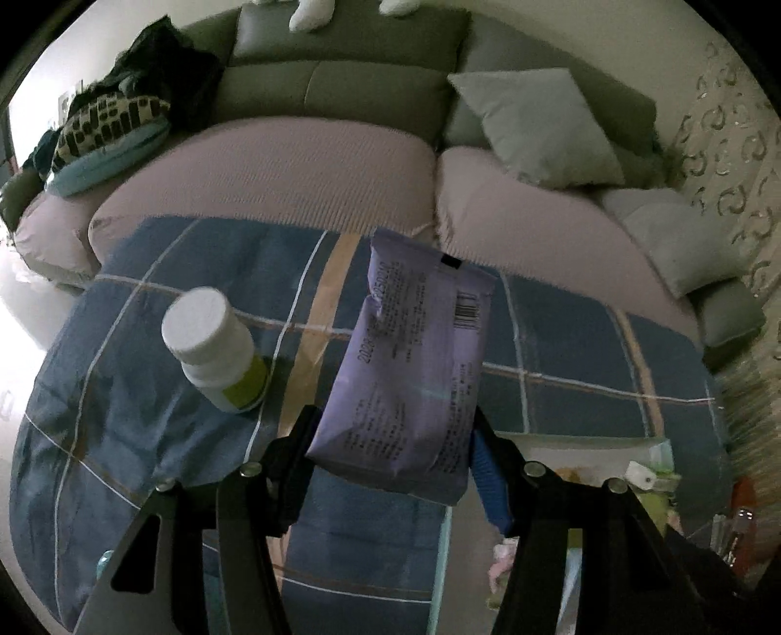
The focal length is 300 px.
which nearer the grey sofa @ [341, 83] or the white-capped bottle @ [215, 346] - The white-capped bottle
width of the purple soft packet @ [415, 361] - 5 centimeters
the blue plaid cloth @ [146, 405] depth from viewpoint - 20 centimeters
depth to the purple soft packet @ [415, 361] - 11 centimeters
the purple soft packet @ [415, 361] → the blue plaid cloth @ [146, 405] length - 25 centimeters
